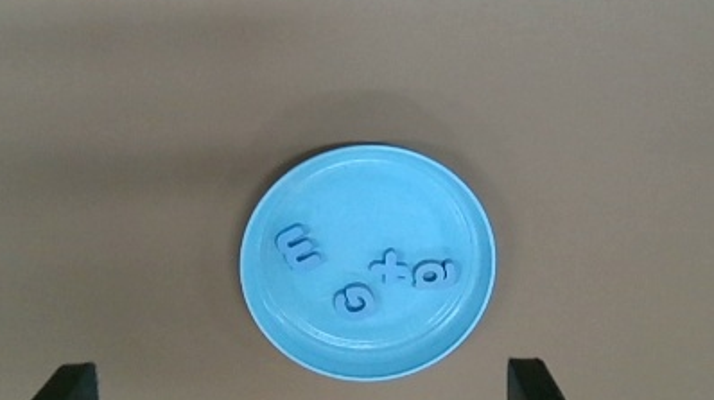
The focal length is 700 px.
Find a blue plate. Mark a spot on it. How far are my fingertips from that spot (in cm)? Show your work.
Where the fingertips would meet: at (303, 372), depth ≈ 16.4 cm
Blue plate: at (370, 246), depth ≈ 54.8 cm
Ahead = object depth - fingertip depth = 54.8 - 16.4 = 38.4 cm
Right of the fingertips ≈ 2.8 cm
Down from the fingertips ≈ 4.0 cm
Total distance = √(ahead² + right² + down²) = √(38.4² + 2.8² + 4.0²) = 38.7 cm
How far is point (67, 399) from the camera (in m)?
0.132
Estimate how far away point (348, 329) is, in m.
0.564
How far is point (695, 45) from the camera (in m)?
0.520
